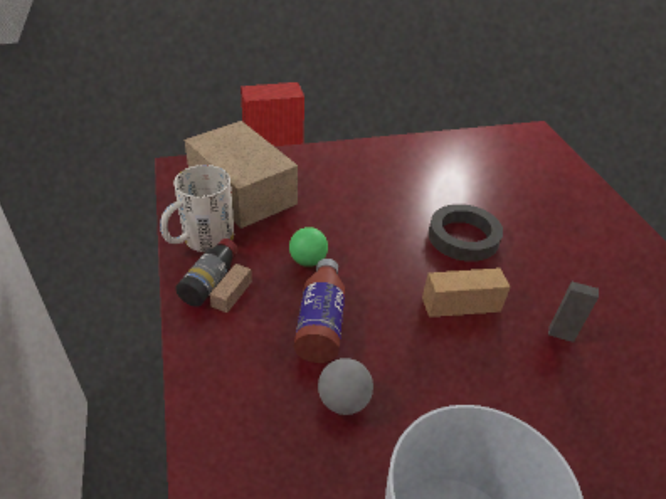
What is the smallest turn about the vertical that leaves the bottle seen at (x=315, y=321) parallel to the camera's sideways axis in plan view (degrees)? 85°
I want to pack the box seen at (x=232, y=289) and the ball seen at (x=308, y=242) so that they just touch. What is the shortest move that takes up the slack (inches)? 2.5 in
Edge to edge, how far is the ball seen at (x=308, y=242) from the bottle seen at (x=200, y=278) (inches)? 3.0 in
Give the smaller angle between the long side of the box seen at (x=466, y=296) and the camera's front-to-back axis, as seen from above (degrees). 79°
